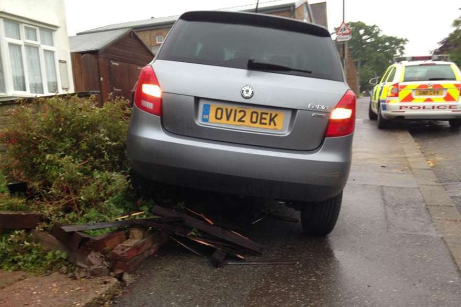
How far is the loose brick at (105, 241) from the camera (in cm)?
295.3
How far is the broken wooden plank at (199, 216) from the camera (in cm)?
351.6
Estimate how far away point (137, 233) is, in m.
3.193
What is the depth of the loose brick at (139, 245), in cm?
305.9
